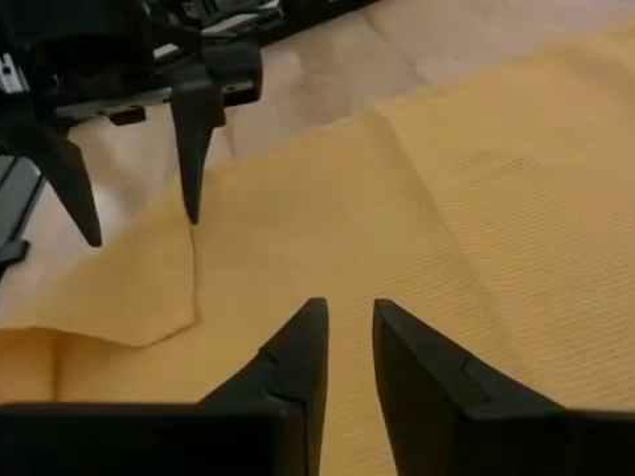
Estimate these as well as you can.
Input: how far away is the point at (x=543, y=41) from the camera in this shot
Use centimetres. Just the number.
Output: 37.1
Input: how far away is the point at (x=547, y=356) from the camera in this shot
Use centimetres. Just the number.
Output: 19.3
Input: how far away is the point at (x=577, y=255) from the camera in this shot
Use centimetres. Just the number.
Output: 22.2
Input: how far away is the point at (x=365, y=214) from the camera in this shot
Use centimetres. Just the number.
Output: 28.9
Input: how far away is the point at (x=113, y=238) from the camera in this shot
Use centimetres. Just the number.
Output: 36.4
